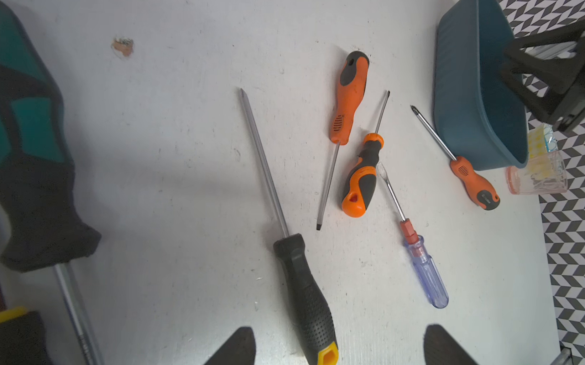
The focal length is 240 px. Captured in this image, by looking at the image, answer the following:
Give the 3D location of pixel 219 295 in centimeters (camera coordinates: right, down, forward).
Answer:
(-4.2, 6.4, 14.8)

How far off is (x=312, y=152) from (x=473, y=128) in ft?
0.703

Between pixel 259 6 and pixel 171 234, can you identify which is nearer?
pixel 171 234

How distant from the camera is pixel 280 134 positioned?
0.189 meters

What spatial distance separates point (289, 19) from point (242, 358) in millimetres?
236

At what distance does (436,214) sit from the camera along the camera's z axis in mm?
280

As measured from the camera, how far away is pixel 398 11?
1.024 ft

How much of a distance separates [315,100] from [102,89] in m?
0.142

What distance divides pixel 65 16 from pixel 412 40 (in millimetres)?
346

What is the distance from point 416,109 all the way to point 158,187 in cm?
28.7

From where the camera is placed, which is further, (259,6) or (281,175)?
(259,6)

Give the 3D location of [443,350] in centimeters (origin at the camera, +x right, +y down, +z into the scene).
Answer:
(4.7, 4.9, 6.8)

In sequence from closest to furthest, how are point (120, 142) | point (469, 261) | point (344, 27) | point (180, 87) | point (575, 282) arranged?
point (120, 142)
point (180, 87)
point (344, 27)
point (469, 261)
point (575, 282)

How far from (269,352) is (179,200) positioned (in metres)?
0.106

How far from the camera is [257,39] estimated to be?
199 mm

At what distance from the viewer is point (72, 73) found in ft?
0.455

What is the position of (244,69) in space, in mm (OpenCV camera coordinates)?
(-34, -78, 187)

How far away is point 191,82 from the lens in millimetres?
167

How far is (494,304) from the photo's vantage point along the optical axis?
321 millimetres

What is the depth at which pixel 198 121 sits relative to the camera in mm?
163

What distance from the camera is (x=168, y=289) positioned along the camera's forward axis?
0.449ft

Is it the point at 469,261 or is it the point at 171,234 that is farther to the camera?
the point at 469,261

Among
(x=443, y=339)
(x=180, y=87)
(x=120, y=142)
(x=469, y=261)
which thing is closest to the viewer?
(x=443, y=339)
